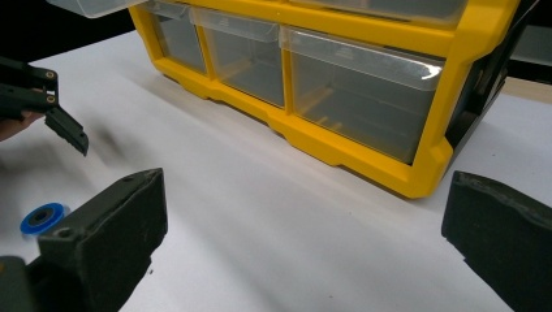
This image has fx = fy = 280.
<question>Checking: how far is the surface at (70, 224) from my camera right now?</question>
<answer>6.0cm.</answer>
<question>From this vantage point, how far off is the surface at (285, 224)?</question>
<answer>20.6cm.</answer>
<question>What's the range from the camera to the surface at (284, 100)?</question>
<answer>25.6cm.</answer>
